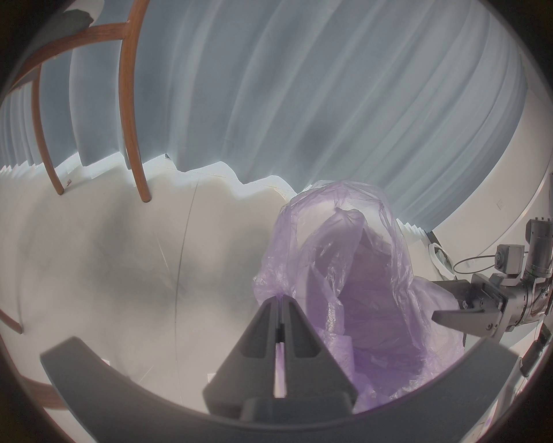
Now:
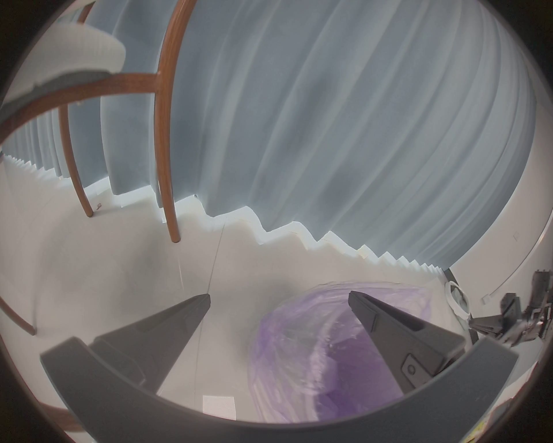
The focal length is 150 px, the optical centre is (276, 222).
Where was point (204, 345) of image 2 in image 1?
[182, 305]
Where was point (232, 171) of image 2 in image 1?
[202, 117]
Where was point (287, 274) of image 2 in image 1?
[267, 226]
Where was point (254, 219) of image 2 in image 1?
[230, 173]
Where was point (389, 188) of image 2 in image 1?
[368, 136]
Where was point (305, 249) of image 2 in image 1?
[286, 203]
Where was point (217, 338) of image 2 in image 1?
[196, 296]
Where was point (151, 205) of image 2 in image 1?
[121, 171]
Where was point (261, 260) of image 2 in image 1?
[239, 213]
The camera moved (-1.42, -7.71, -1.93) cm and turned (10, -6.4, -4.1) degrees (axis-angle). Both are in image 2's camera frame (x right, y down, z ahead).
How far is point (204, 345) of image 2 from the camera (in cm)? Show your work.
In image 1: (182, 305)
Lens distortion: too large to triangulate
Estimated depth ≈ 25.0 cm
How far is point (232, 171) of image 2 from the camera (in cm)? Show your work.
In image 1: (202, 117)
Lens distortion: too large to triangulate
Estimated depth ≈ 37.5 cm
